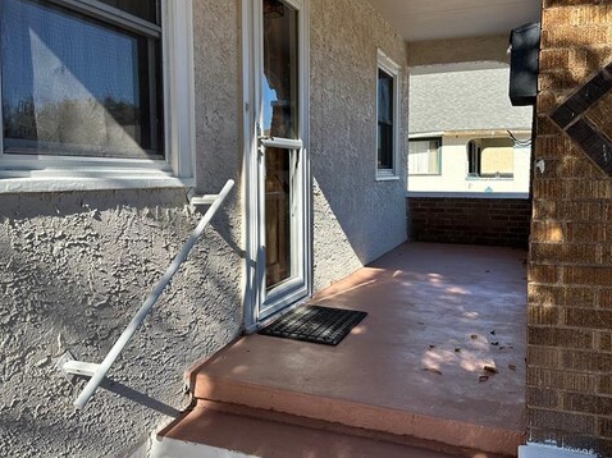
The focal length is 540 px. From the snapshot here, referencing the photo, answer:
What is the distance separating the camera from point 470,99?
2293 centimetres

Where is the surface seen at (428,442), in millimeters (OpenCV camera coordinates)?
(526, 922, 2442)

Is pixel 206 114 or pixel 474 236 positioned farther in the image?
pixel 474 236

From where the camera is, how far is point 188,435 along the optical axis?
99.6 inches

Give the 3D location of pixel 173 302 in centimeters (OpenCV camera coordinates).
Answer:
(-66, 36, 266)

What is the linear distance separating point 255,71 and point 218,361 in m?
1.81

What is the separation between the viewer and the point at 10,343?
5.83ft

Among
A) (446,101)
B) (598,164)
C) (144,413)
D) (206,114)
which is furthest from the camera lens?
(446,101)

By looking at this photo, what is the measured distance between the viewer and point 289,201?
4.24 metres

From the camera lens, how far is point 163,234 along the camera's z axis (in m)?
2.51

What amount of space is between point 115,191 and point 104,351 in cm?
66

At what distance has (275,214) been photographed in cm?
402

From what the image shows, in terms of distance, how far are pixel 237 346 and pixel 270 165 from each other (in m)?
1.31

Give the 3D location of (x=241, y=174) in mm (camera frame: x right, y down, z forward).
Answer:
(-400, -336, 3292)

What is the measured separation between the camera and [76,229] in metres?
2.03

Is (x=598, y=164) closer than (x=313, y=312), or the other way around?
(x=598, y=164)

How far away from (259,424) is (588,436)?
1.38 meters

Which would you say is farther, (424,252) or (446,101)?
(446,101)

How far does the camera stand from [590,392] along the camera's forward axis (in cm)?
212

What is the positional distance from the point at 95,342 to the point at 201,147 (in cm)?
117

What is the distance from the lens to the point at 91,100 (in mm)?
2198

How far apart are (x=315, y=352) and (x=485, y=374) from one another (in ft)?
3.04

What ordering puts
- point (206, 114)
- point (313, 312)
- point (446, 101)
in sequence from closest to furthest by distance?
point (206, 114) < point (313, 312) < point (446, 101)
